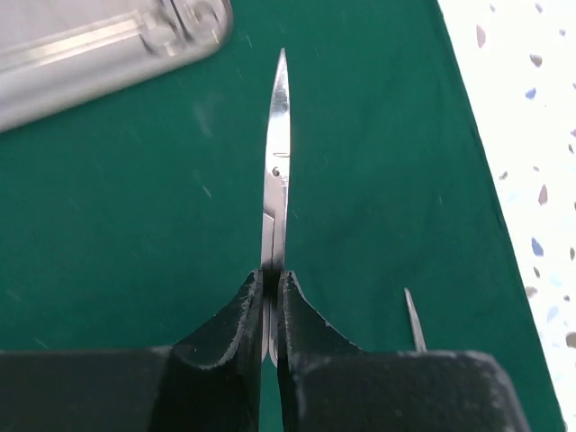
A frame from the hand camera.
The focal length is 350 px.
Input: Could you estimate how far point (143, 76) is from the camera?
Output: I'd estimate 8.8 in.
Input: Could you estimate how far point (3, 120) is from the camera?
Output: I'd estimate 7.8 in.
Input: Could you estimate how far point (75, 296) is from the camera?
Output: I'd estimate 8.1 in.
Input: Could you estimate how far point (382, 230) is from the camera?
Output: I'd estimate 10.9 in.
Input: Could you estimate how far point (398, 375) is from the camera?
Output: I'd estimate 1.3 in.
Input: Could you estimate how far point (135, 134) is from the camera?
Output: I'd estimate 8.8 in.
